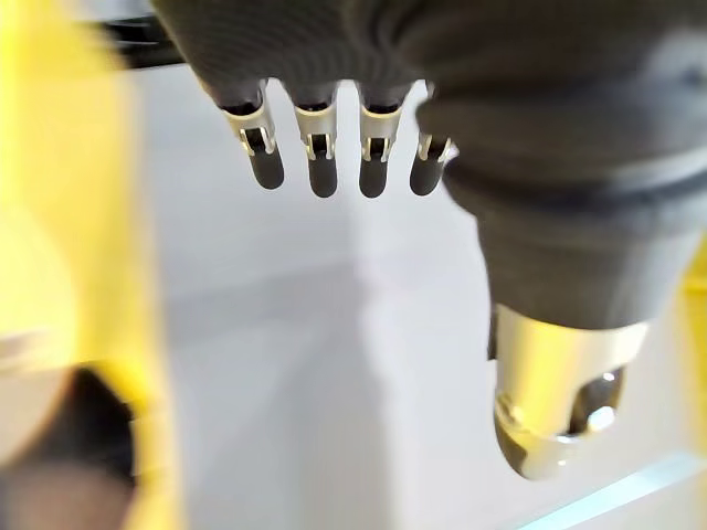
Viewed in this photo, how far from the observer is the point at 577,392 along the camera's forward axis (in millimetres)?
116

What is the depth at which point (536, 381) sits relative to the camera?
0.121 metres

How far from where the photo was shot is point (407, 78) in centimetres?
9.0

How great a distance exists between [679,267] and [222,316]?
0.615 metres

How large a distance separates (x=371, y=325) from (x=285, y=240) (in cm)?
24.1

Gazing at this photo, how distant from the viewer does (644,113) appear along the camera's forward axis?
2.74 inches

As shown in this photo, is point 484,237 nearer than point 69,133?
Yes

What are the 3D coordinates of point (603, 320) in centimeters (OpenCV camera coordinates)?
(7.3, 1.4, 10.1)

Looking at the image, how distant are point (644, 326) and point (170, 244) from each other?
65.3cm

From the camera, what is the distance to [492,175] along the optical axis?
0.095 metres

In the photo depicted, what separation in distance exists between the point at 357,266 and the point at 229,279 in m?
0.246

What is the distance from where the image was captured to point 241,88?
0.084 m

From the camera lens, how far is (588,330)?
0.104m

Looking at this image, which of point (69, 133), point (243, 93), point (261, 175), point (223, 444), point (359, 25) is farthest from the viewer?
point (223, 444)

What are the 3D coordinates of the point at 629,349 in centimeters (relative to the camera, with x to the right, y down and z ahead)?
(8.6, 2.4, 10.8)

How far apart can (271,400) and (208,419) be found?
0.106 m

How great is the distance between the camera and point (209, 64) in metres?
0.072

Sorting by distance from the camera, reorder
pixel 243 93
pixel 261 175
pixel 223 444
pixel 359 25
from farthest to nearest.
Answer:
pixel 223 444, pixel 261 175, pixel 243 93, pixel 359 25

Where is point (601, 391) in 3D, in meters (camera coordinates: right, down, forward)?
(0.081, 0.040, 0.113)

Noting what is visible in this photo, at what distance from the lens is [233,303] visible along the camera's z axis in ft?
1.988

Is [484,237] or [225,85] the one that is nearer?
[225,85]

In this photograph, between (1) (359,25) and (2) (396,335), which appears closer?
(1) (359,25)

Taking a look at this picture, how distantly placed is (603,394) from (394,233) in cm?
61.5
